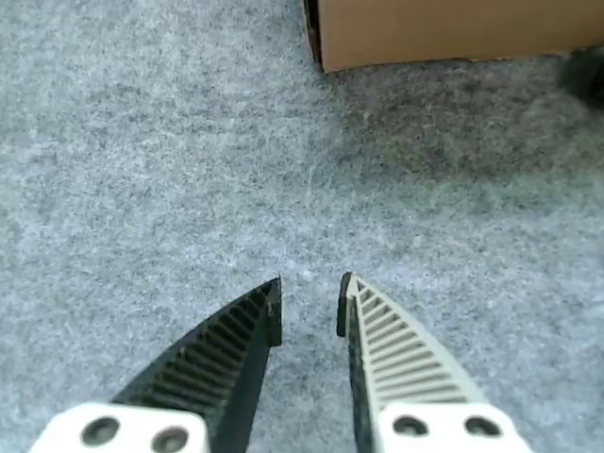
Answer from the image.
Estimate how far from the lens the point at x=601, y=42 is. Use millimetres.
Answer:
around 131 millimetres
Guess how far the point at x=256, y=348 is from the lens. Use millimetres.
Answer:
around 105 millimetres
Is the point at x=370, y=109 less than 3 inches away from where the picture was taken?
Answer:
no
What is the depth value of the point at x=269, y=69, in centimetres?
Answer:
around 14.1 centimetres
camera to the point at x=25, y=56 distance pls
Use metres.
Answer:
around 0.146 metres
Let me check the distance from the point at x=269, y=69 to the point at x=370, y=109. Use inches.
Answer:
around 1.4 inches
